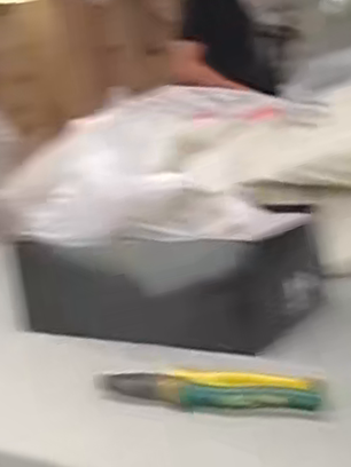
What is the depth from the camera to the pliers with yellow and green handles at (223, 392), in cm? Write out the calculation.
Edges: (95, 384), (324, 391)
Physical span across the view: about 19.6 cm
Apparent span = sqrt((324 - 95)^2 + (391 - 384)^2) = 229 px
Focal length: about 770 px
Distance from the camera = focal length * physical span / apparent span = 770 * 19.6 / 229 = 65.9 cm
